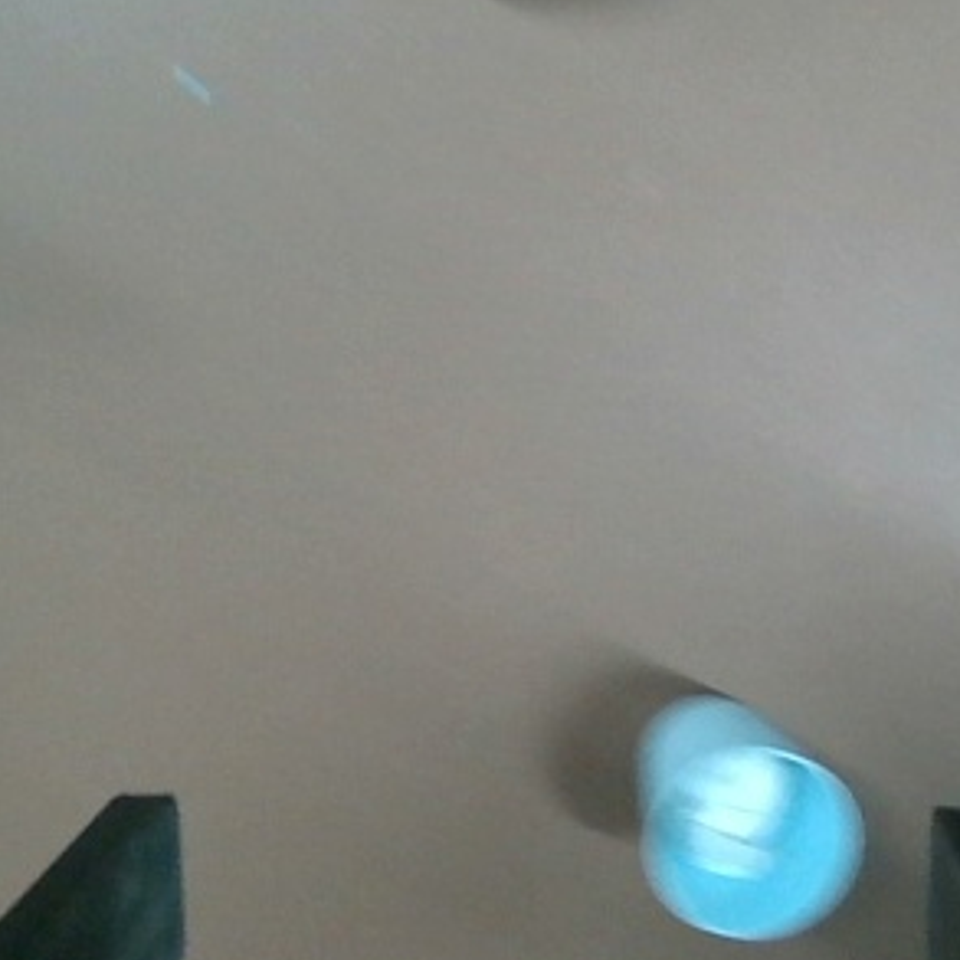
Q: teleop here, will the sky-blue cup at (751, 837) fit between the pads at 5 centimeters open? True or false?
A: False.
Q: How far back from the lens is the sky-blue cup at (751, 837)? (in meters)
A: Roughly 0.497 meters.
